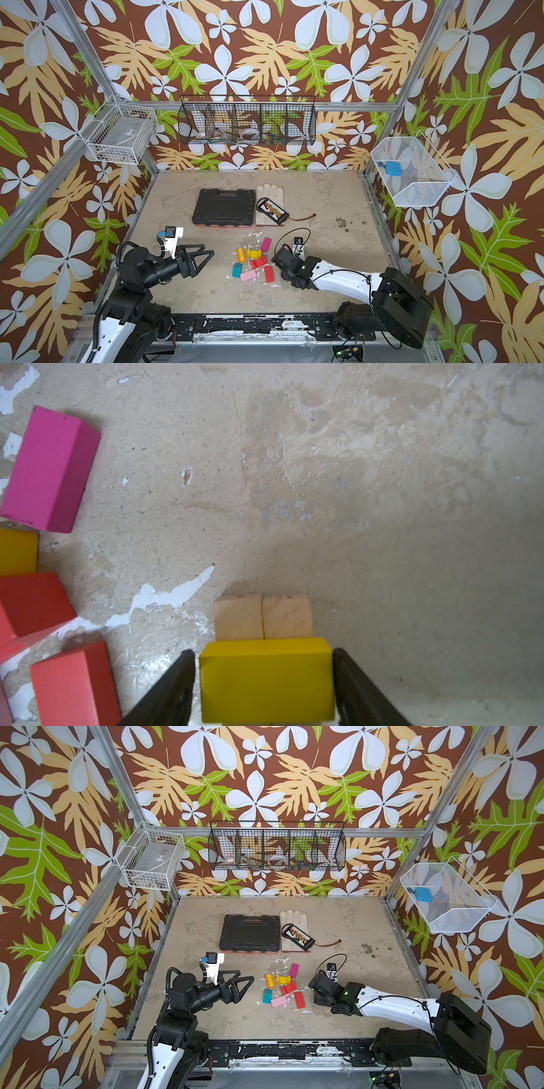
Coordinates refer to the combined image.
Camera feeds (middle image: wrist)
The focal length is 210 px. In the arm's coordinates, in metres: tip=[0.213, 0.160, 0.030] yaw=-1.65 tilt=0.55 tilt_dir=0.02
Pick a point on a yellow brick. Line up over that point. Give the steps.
Yellow brick: at (266, 680)
Spot straight below the gripper: (259, 662)
Gap right in the image ≈ 0.004 m
Gap up in the image ≈ -0.003 m
Image right, in the arm's axes = (cos(yaw), sin(yaw)) = (cos(-1.65), sin(-1.65)) = (-0.079, -0.997)
Image up, in the arm's axes = (-sin(yaw), cos(yaw)) = (0.997, -0.079)
Move = gap right · image right + gap up · image up = 0.004 · (-0.079, -0.997) + (-0.003) · (0.997, -0.079) = (-0.003, -0.004) m
Goal = tip + move = (0.213, 0.160) + (-0.003, -0.004) = (0.210, 0.156) m
Length of the move = √((-0.003)² + (-0.004)²) = 0.005 m
Lined up before the move (within 0.02 m)? 0.005 < 0.02, so yes
